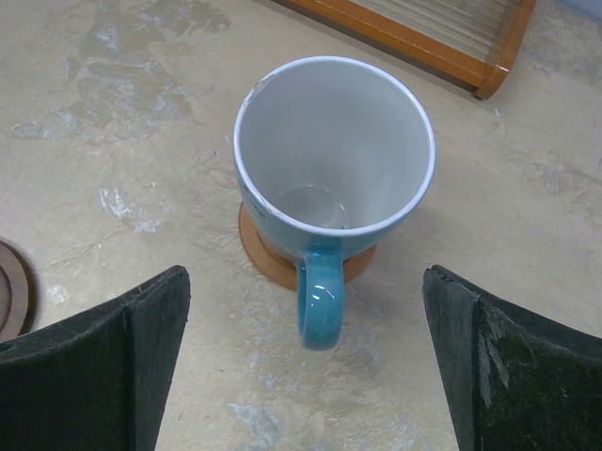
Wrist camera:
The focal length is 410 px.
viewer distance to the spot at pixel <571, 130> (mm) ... 315
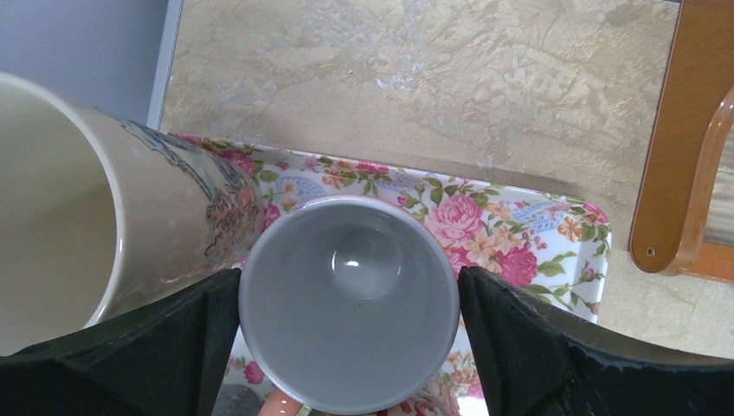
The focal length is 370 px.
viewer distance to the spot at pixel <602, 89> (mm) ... 228
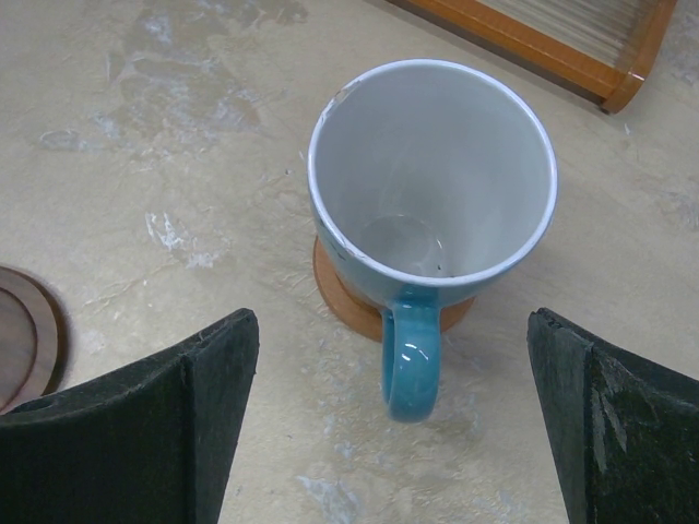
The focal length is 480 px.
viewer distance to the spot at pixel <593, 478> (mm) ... 96
